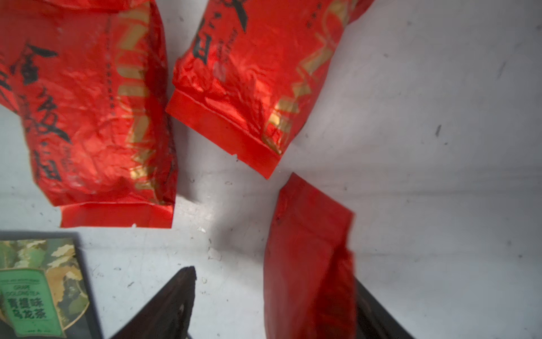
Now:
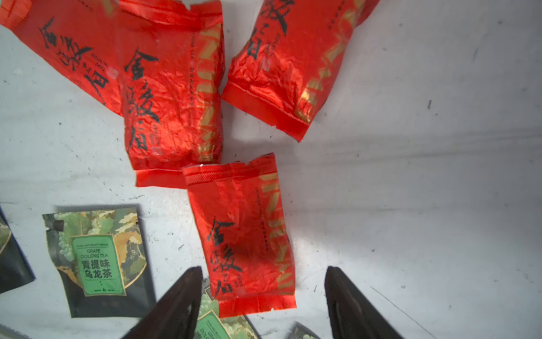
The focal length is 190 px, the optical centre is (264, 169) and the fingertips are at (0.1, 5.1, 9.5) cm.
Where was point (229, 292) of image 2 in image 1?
out of view
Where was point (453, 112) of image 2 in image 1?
[467, 142]
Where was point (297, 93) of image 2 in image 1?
[264, 115]
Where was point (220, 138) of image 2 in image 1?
[168, 157]
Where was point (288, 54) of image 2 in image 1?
[248, 61]
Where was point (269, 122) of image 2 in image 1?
[228, 149]
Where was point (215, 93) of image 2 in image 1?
[149, 98]
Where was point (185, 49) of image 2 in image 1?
[97, 38]
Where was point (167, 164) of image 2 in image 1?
[97, 196]
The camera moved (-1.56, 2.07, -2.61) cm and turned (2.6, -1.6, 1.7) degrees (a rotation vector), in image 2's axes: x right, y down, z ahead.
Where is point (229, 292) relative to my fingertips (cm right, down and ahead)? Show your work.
Match in image 1: out of view, so can't triangulate
Depth ≈ 10.5 cm
Right of the camera ≈ -2.0 cm
Down from the camera ≈ 6.3 cm
From the fingertips = (right, down, depth) − fingertips = (-2.0, 6.3, 10.5) − (0.1, 5.1, 9.5) = (-2.1, 1.2, 1.0) cm
Between the fingers? maybe
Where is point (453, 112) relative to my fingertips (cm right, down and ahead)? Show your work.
Match in image 1: (467, 142)
Lens distortion: small, but non-square pixels can throw off triangulation
Depth ≈ 11.2 cm
Right of the camera ≈ 11.2 cm
Down from the camera ≈ -3.1 cm
From the fingertips = (right, down, depth) − fingertips = (11.2, -3.1, 11.2) − (0.1, 5.1, 9.5) = (11.1, -8.2, 1.7) cm
Between the fingers? no
